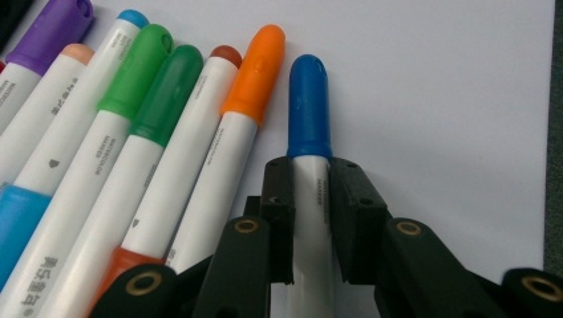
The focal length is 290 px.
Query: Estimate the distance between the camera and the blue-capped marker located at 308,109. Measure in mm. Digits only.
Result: 96
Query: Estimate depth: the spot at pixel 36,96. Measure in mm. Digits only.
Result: 120
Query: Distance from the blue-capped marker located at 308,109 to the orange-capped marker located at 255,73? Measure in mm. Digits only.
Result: 37
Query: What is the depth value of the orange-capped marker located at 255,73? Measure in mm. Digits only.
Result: 120
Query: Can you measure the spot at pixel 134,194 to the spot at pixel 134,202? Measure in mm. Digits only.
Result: 3
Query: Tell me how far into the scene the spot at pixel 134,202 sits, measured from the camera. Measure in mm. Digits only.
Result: 108
